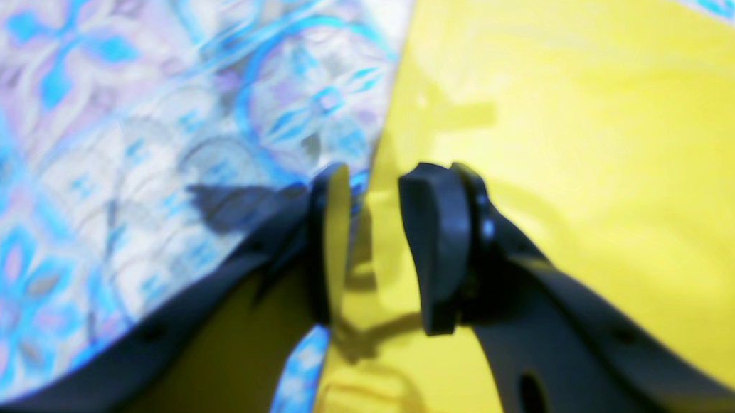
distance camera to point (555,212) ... 8.5 inches
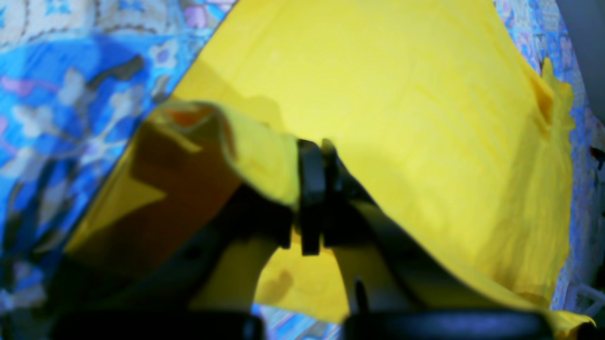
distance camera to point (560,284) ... 19.1 inches
